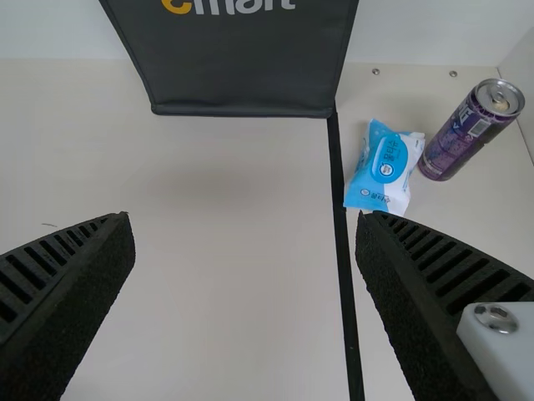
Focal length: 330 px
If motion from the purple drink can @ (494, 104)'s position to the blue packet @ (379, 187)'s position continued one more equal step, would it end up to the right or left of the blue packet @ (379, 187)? Left.
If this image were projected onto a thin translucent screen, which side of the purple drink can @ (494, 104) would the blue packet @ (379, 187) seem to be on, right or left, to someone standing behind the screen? Right.
